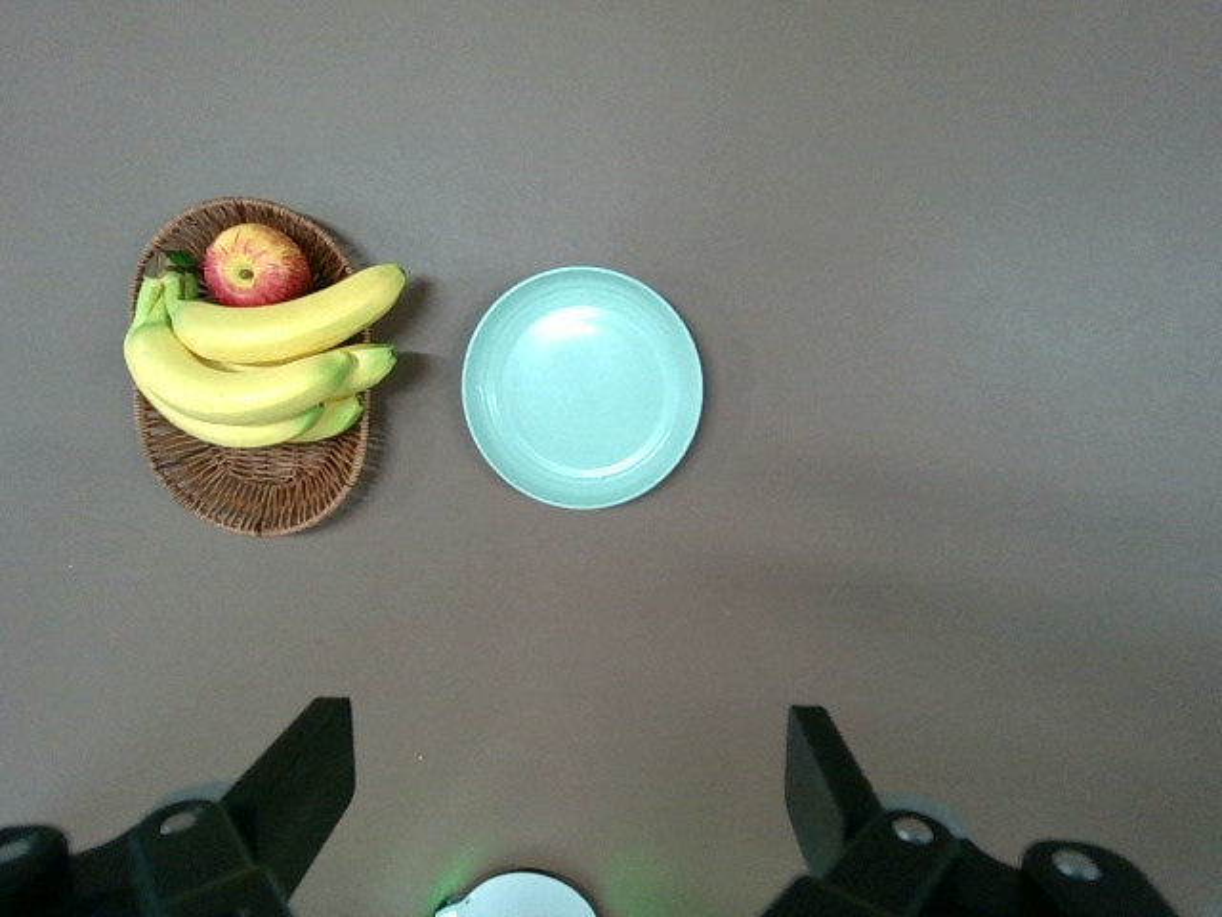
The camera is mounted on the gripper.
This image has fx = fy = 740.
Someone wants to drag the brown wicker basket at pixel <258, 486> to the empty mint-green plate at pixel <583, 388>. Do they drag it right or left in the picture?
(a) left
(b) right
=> b
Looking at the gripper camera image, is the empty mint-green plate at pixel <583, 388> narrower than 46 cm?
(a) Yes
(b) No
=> a
